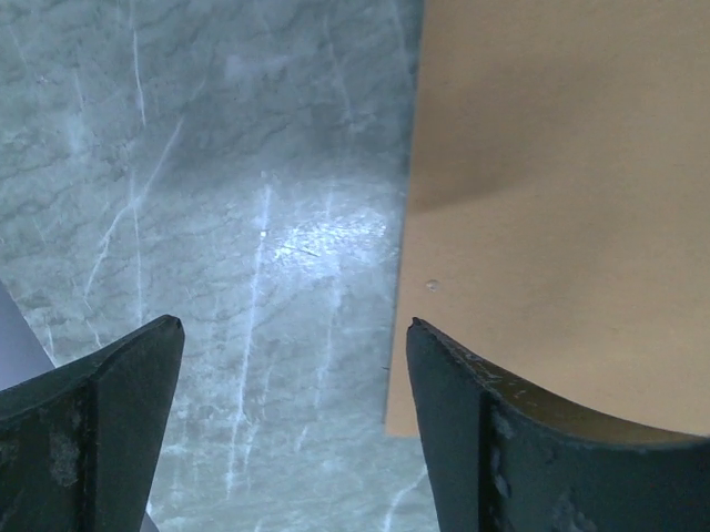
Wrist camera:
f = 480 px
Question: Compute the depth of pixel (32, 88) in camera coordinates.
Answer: 16.3 cm.

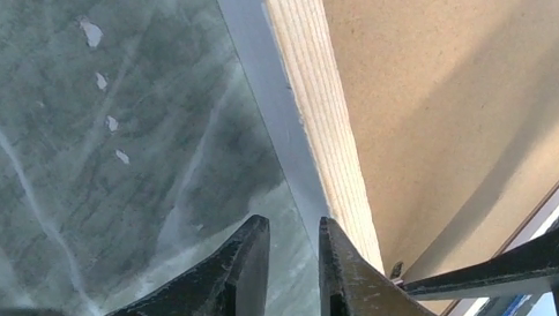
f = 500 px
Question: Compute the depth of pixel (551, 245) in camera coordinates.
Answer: 18.6 cm.

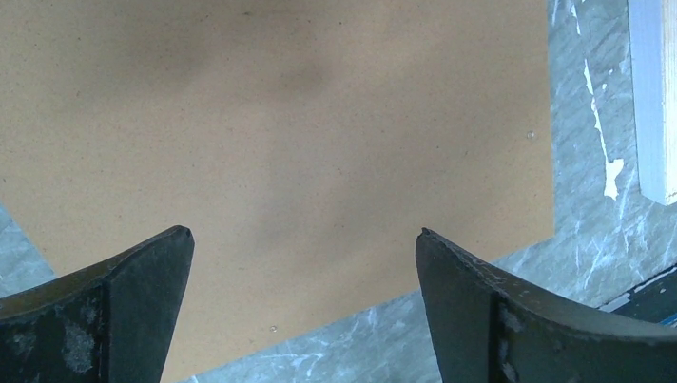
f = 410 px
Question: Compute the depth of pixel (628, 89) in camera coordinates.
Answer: 26.6 cm.

